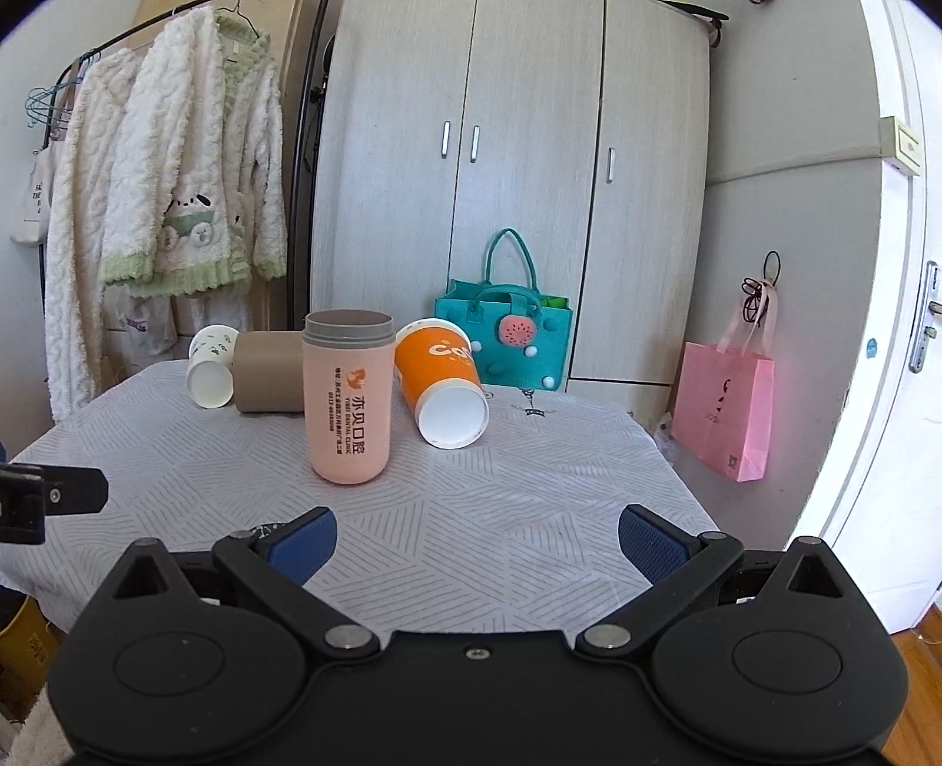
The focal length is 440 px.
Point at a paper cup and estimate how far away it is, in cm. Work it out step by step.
Position in the image: (436, 370)
Edges: (403, 394), (477, 373)
Span in pixels = √((477 - 403)² + (394 - 373)²) = 77 px
Real span ≈ 6.6 cm
Depth = focal length × real span / span in pixels = 440 × 6.6 / 77 = 37.7 cm
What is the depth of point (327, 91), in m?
0.826
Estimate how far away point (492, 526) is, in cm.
27.0
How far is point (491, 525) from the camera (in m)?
0.270
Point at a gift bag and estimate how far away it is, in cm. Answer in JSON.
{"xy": [724, 392], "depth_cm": 86.5}
